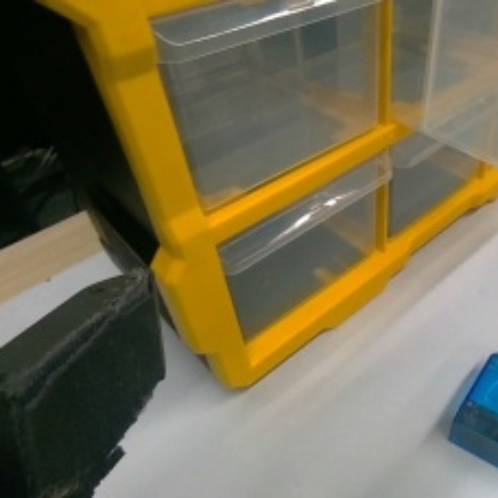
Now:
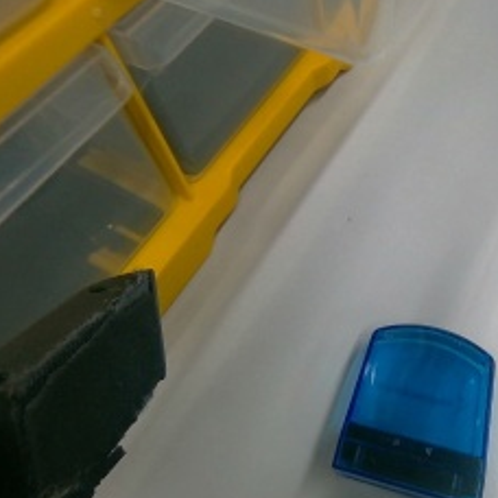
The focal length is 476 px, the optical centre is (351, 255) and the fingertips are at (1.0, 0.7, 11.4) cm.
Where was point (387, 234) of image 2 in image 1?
out of view
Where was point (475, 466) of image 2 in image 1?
out of view
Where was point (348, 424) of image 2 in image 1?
[464, 404]
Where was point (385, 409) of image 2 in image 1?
[492, 399]
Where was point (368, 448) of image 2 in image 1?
[477, 417]
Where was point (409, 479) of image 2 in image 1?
out of view
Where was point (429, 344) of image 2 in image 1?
out of view
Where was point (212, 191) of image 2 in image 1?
[397, 250]
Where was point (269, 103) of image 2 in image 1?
[441, 208]
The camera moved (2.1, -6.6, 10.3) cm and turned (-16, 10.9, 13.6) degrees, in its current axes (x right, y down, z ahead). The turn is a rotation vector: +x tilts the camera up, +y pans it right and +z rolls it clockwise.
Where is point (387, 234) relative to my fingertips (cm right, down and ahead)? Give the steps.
Same point in image 1: out of view, so can't triangulate
Estimated depth ≈ 23.1 cm
Right of the camera = (x − centre x) × depth / focal length = (387 − 351) × 23.1 / 476 = 1.7 cm
Down from the camera = (y − centre y) × depth / focal length = (234 − 255) × 23.1 / 476 = -1.0 cm
From the fingertips = (right, down, depth) − fingertips = (1.7, -1.0, 23.1) − (1.0, 0.7, 11.4) = (0.7, -1.7, 11.7) cm
Would the fingertips close on that exact spot? no
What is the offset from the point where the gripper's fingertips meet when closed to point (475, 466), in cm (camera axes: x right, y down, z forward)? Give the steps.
Same point in image 1: out of view, so can't triangulate
Estimated depth ≈ 15.8 cm
Right of the camera = (x − centre x) × depth / focal length = (475 − 351) × 15.8 / 476 = 4.1 cm
Down from the camera = (y − centre y) × depth / focal length = (466 − 255) × 15.8 / 476 = 7.0 cm
From the fingertips = (right, down, depth) − fingertips = (4.1, 7.0, 15.8) − (1.0, 0.7, 11.4) = (3.1, 6.3, 4.4) cm
Would the fingertips close on that exact spot? no
